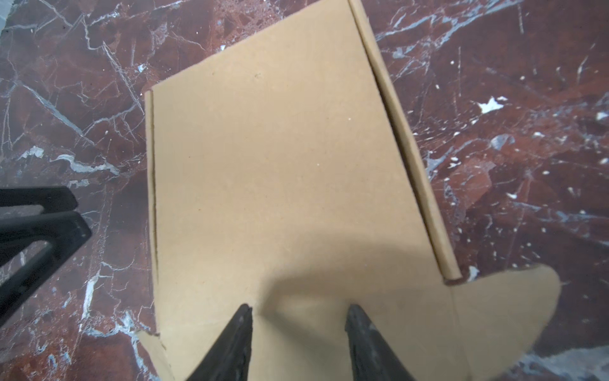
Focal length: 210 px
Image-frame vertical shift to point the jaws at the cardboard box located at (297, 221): Up.
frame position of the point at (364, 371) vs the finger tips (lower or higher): Lower.
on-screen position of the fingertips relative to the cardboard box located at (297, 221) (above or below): Below.
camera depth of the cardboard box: 4 inches.
